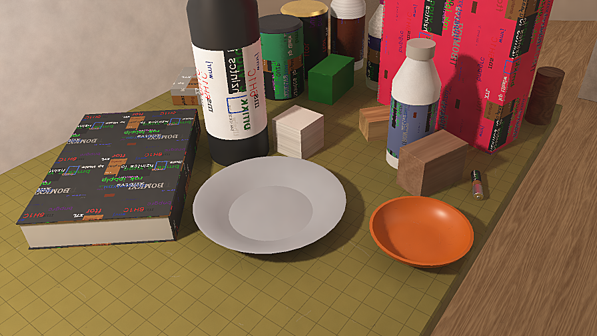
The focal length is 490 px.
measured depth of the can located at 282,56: 0.694 m
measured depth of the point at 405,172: 0.540 m
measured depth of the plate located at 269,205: 0.532 m
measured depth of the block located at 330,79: 0.697 m
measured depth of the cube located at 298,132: 0.582 m
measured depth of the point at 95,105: 0.970 m
